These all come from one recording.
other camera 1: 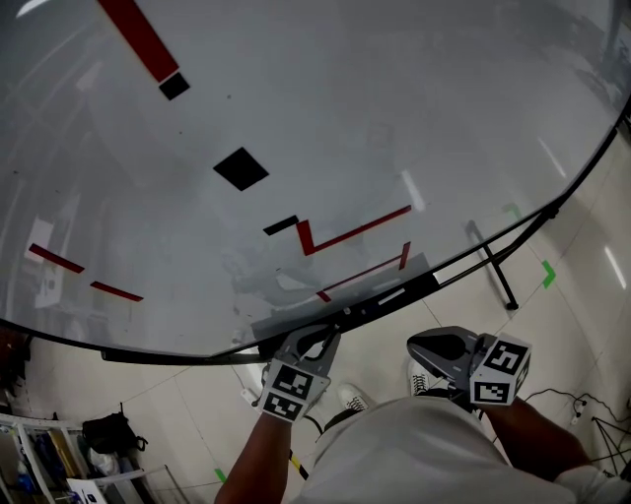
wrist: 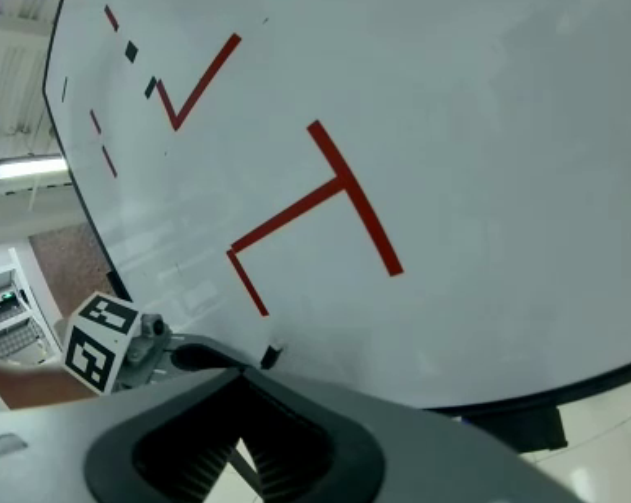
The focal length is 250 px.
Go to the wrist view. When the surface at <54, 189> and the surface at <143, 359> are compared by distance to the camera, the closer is the surface at <143, 359>.
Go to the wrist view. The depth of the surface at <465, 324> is 6.9 in.
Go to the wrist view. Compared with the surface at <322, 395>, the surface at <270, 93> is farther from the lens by 3.5 in.
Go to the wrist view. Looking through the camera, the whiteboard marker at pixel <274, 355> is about 8.8 in away.
